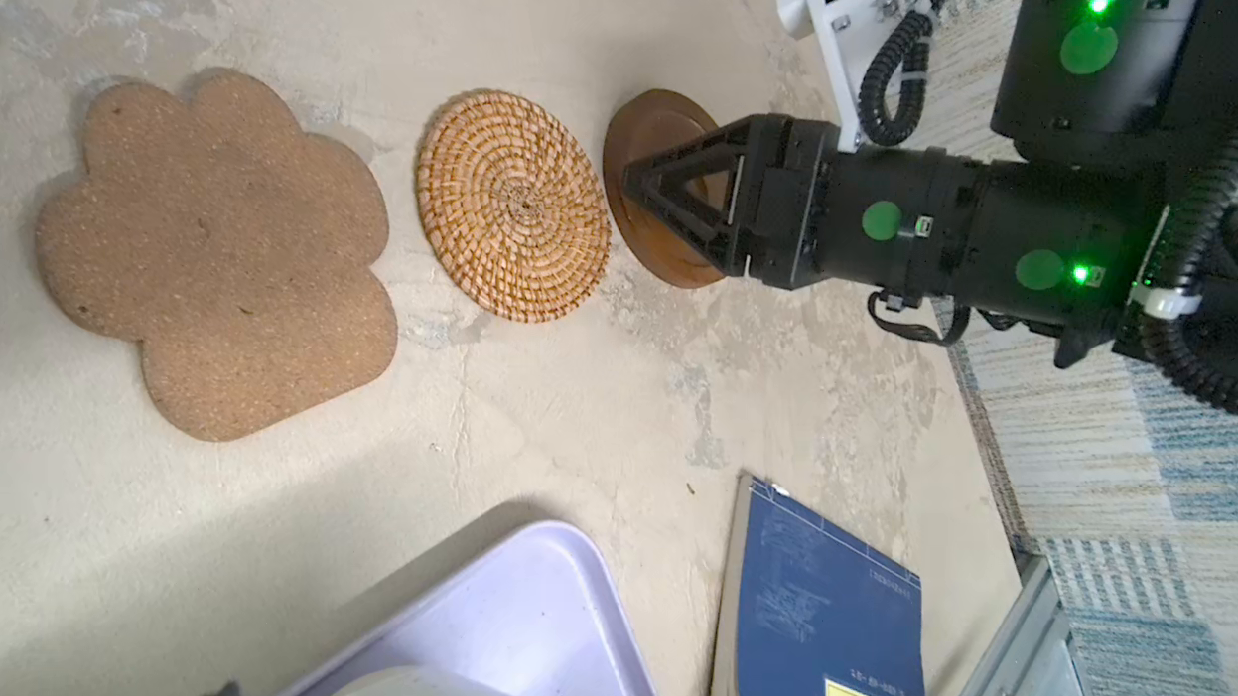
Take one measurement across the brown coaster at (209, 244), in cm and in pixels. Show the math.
Actual span: about 10.3 cm
Edge pixels: (130, 340), (335, 142)
Span in pixels = sqrt((335 - 130)^2 + (340 - 142)^2) = 285 px
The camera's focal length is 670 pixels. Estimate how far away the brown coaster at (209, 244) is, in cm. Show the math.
Depth = focal length * actual span / span in pixels = 670 * 10.3 / 285 = 24.2 cm
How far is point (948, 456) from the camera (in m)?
0.538
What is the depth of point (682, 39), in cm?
42.7
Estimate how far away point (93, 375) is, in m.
0.216
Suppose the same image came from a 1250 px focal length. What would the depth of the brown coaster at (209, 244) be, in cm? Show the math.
Depth = focal length * actual span / span in pixels = 1250 * 10.3 / 285 = 45.2 cm
